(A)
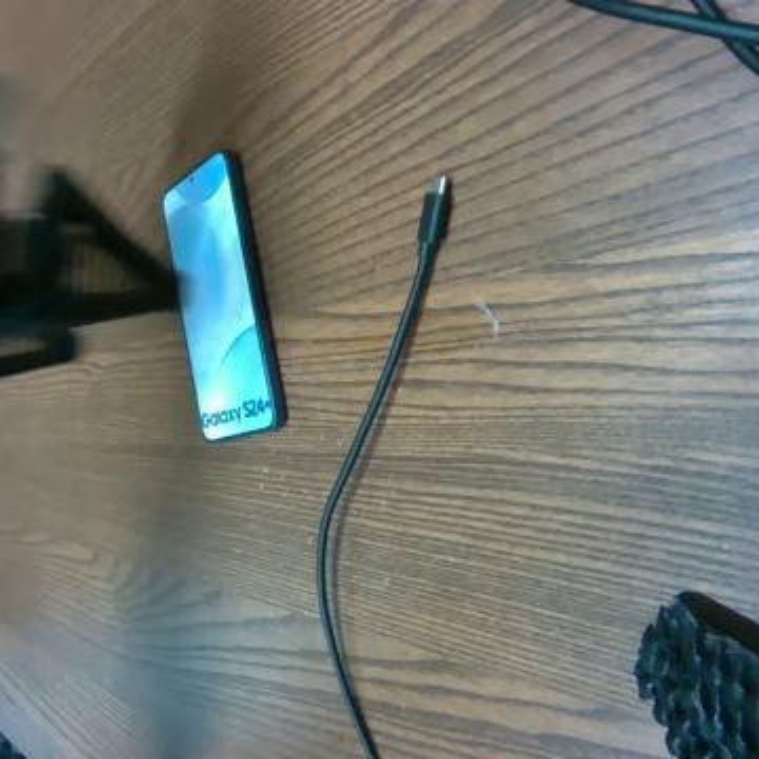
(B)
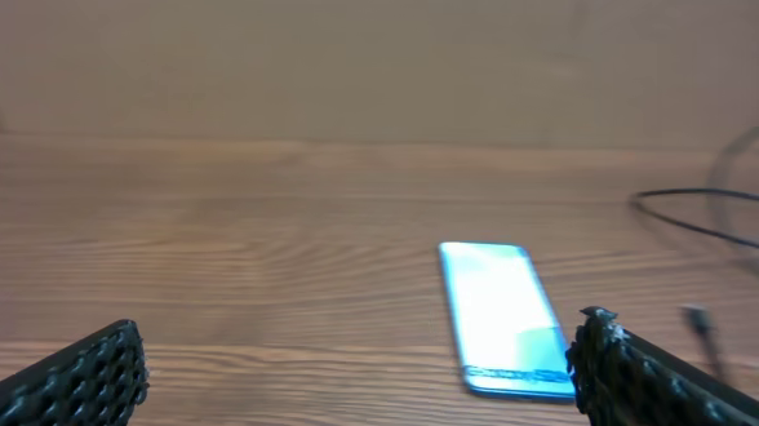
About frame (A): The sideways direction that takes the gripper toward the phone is left.
